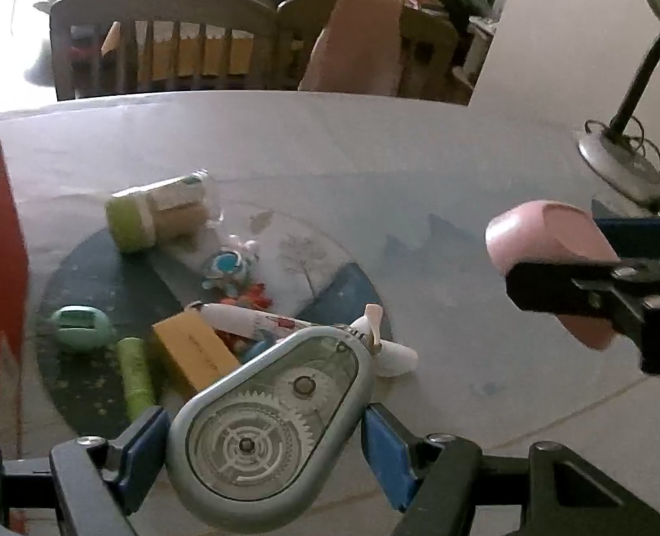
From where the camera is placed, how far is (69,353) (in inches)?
10.62

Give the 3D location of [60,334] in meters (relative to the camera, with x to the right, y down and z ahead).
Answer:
(-0.159, 0.039, 0.258)

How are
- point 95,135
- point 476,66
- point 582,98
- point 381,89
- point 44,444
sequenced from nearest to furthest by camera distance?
point 44,444 < point 95,135 < point 582,98 < point 381,89 < point 476,66

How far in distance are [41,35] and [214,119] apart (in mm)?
2840

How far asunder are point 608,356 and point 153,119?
504 millimetres

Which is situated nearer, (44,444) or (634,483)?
(44,444)

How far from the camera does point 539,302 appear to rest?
0.535ft

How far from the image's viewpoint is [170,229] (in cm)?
33.8

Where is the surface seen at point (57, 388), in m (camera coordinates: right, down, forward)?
(-0.159, 0.070, 0.252)

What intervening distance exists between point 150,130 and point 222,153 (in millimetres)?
82

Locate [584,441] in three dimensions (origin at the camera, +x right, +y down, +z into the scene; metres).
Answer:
(0.194, 0.124, 0.316)

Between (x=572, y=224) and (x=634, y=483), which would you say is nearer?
(x=572, y=224)

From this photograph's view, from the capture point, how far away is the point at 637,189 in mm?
645

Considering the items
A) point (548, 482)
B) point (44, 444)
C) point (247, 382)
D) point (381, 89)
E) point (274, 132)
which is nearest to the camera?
point (548, 482)

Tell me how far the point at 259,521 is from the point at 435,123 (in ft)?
1.91

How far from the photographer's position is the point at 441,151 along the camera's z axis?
56.8 cm

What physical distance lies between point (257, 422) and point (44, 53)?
2.90 meters

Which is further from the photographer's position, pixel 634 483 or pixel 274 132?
pixel 274 132

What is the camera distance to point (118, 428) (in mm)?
246

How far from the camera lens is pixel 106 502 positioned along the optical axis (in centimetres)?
7.3

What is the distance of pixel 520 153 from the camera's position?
631 millimetres

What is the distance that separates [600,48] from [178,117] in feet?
3.04

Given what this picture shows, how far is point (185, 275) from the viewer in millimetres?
340
